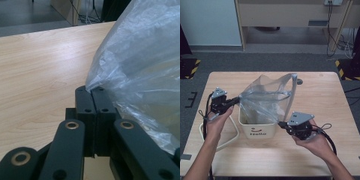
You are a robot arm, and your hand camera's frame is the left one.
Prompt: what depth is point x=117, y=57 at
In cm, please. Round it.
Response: approximately 11 cm

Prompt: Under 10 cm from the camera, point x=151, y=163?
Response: yes

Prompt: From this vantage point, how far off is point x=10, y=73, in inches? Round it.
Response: approximately 11 in

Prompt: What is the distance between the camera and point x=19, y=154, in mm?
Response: approximately 55 mm

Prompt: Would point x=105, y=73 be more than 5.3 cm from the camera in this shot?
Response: yes

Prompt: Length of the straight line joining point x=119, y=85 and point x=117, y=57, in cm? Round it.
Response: approximately 2 cm

